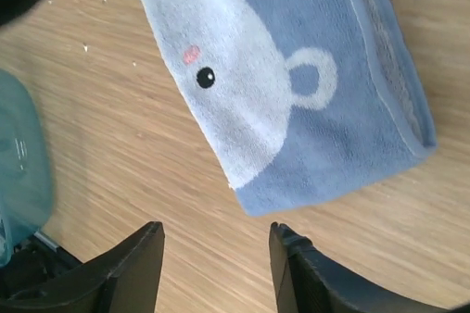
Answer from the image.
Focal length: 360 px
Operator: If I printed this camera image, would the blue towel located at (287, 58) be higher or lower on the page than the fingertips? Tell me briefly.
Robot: The blue towel located at (287, 58) is higher in the camera image.
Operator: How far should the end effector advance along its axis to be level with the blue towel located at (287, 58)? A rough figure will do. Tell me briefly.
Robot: 114 mm.
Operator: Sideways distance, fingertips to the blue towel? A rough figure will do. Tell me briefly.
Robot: 41 mm to the right or so.
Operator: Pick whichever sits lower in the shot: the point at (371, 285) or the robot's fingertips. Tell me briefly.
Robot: The point at (371, 285) is lower in the shot.
